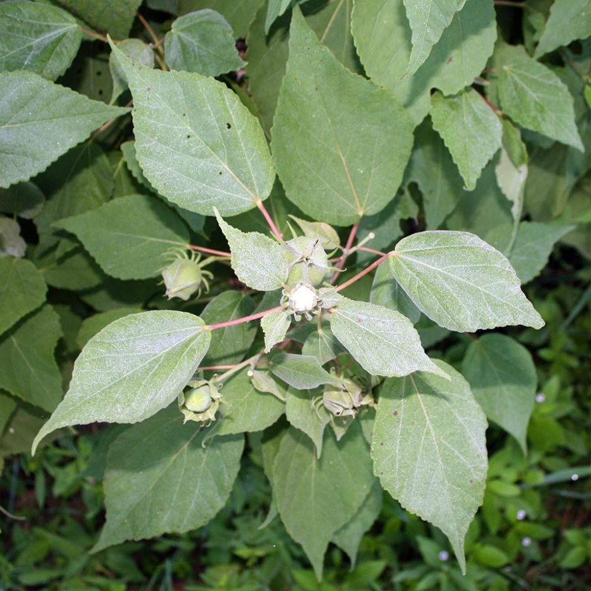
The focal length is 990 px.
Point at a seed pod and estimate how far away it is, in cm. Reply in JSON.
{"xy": [306, 261], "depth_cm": 52.8}
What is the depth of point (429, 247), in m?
0.54
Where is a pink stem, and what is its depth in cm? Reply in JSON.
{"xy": [243, 319], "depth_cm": 54.1}
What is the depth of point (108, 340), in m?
0.51
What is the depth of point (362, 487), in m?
0.66
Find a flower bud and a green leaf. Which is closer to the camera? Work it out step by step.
Flower bud: at (199, 401), depth ≈ 54.6 cm
Green leaf: at (336, 134), depth ≈ 61.2 cm
Comparison: 54.6 < 61.2
Answer: flower bud
